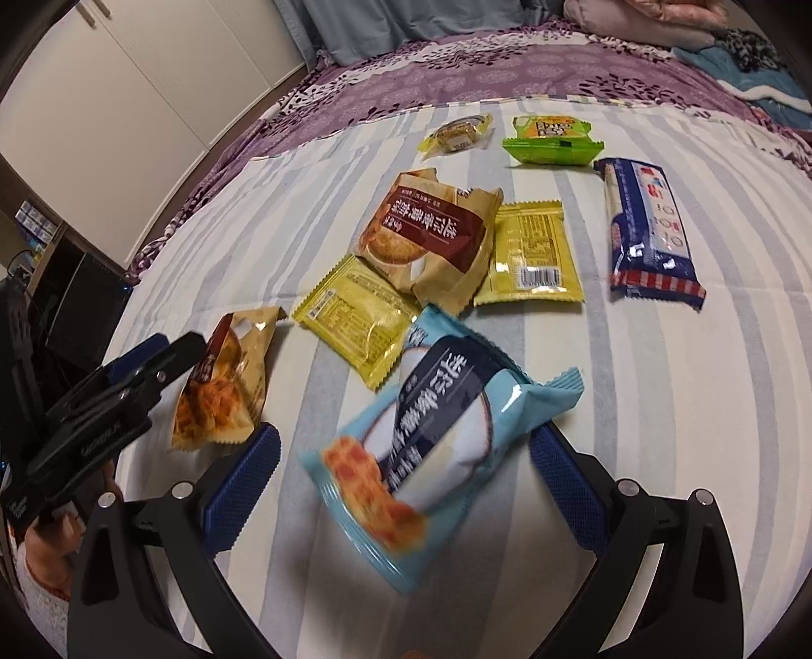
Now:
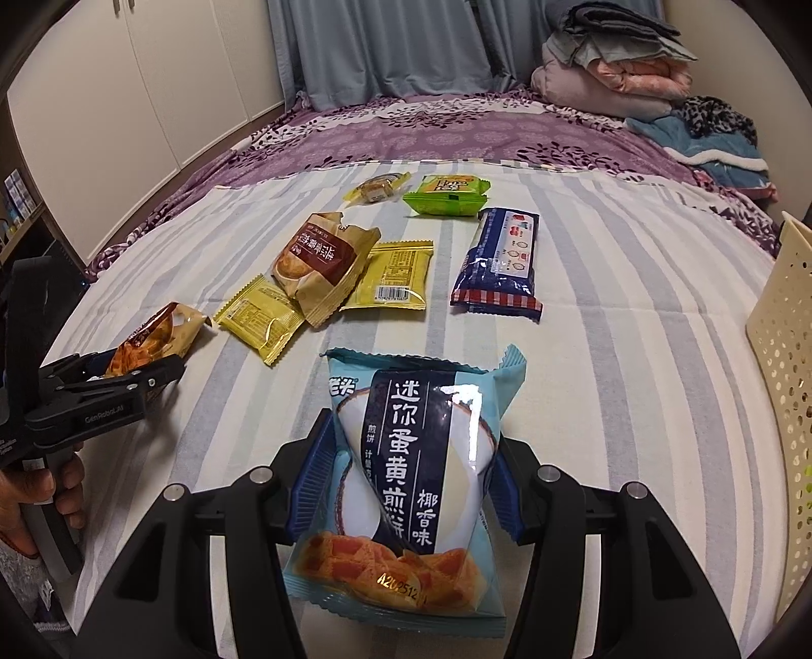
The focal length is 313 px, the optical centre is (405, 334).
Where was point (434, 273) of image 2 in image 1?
[574, 244]
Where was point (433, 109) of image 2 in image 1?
[471, 48]
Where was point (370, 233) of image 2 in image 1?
[494, 197]
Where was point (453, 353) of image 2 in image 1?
[623, 357]
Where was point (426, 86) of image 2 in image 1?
[454, 26]
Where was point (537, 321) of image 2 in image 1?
[698, 308]
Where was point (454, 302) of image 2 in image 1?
[615, 287]
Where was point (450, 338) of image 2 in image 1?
[615, 337]
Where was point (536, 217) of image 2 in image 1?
[661, 170]
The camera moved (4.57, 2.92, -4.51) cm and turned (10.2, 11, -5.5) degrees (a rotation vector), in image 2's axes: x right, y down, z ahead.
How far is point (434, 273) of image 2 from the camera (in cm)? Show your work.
In image 1: (574, 244)
Lens distortion: too large to triangulate
Depth by eye: about 21.9 cm
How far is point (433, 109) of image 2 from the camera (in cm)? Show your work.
In image 1: (471, 48)
Lens distortion: too large to triangulate
Depth by eye: about 88.6 cm
